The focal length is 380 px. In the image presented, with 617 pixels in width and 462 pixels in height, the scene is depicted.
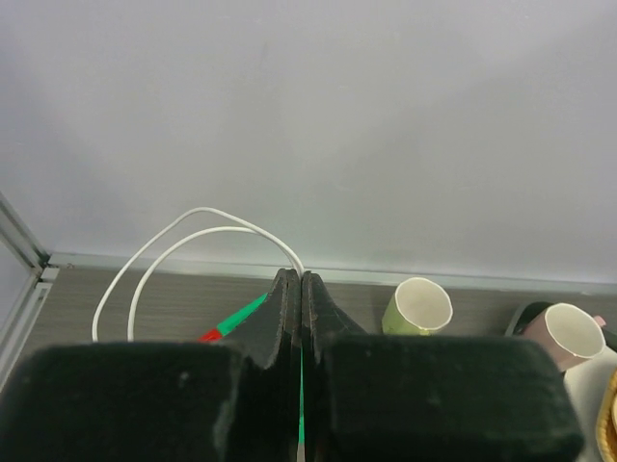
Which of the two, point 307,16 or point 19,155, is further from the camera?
point 19,155

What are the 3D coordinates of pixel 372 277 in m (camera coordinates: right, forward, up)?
(0.115, 0.693, -0.082)

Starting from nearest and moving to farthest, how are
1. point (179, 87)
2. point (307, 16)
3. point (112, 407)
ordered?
1. point (112, 407)
2. point (307, 16)
3. point (179, 87)

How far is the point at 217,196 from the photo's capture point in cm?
55.1

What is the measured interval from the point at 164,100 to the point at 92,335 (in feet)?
1.220

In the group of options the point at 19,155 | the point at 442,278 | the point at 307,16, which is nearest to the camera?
the point at 307,16

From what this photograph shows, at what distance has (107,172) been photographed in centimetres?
51.3

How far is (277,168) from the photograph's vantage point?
1.670ft

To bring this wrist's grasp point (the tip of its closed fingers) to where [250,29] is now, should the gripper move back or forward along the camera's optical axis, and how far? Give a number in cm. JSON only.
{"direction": "forward", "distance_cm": 21.7}

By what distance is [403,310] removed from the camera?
578mm

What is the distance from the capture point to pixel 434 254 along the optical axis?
668 millimetres

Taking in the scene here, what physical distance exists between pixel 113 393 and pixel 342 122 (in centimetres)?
44.8

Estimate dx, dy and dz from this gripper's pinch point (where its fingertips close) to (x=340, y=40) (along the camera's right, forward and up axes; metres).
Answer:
(0.035, 0.227, 0.210)

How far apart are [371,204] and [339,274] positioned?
174 millimetres

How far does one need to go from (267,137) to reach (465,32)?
0.793ft

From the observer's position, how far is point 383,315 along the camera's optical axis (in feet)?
2.090

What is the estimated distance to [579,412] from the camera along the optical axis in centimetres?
53.2

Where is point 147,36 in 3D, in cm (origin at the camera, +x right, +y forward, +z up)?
(-16.1, 37.2, 19.6)

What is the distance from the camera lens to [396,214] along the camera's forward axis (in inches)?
22.94

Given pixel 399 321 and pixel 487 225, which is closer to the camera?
pixel 399 321

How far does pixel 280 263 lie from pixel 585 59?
50.8cm

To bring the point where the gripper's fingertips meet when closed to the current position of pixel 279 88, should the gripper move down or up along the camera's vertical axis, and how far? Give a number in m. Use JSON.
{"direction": "up", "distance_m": 0.178}

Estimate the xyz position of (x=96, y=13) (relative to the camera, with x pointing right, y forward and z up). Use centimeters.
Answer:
(-20.2, 35.6, 20.9)

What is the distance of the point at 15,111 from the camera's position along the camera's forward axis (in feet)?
1.436

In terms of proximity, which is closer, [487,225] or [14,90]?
[14,90]

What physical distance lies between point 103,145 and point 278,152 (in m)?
0.222

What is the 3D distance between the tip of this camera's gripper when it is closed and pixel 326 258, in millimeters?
527
